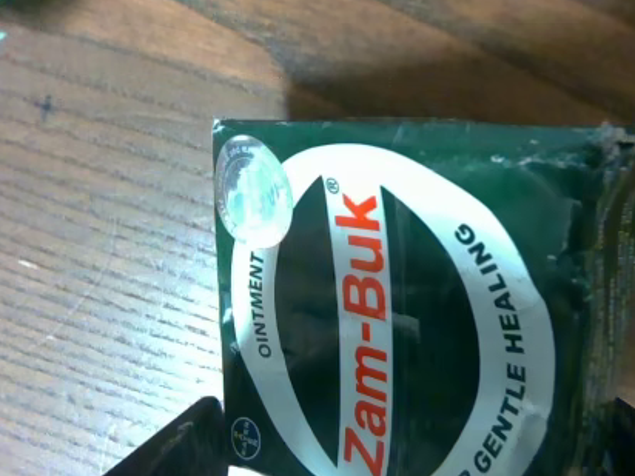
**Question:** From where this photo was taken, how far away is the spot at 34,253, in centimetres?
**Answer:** 12.0 centimetres

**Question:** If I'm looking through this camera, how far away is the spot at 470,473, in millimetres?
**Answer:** 67 millimetres

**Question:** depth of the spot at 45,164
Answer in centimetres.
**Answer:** 11.5 centimetres

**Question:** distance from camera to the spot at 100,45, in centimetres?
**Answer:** 10.8 centimetres

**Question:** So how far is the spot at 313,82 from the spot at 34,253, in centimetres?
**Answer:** 7.3 centimetres

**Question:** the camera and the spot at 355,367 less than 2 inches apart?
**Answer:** nope

